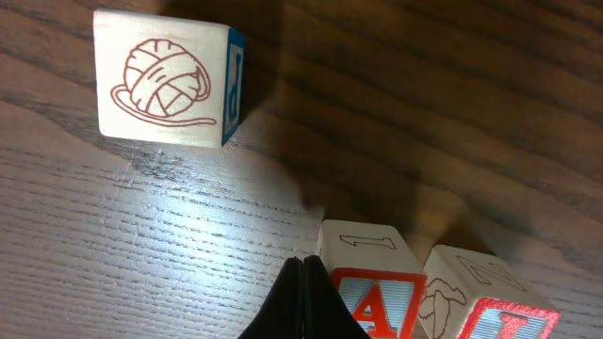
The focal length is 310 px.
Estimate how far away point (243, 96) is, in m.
0.102
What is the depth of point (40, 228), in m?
0.113
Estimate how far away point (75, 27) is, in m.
0.094
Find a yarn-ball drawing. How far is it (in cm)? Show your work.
Pixel: (166, 84)
Endpoints: (123, 82), (210, 82)
Apparent span = 210 − 123 = 87 px
Actual span ≈ 2.0 cm
Depth = focal length × actual span ÷ apparent span = 310 × 2.0 ÷ 87 = 7.1 cm
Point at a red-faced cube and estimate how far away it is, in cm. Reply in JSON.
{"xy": [371, 264], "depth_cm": 9.4}
